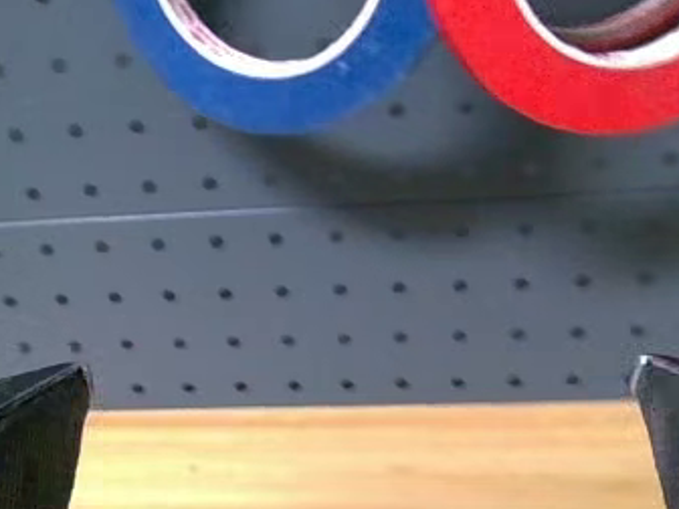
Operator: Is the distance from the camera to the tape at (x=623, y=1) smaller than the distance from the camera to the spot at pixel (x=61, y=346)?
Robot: yep
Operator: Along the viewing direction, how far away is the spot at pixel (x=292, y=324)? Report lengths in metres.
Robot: 0.341 m from the camera.
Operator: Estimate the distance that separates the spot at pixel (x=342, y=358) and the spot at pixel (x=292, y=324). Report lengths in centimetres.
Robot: They're about 2.8 cm apart.
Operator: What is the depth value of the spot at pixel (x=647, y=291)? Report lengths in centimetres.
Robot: About 32.7 cm from the camera.
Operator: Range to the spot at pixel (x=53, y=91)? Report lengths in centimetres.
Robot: The spot at pixel (x=53, y=91) sits about 29.8 cm away.
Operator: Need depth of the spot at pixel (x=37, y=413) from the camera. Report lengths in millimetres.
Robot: Roughly 78 mm from the viewpoint.
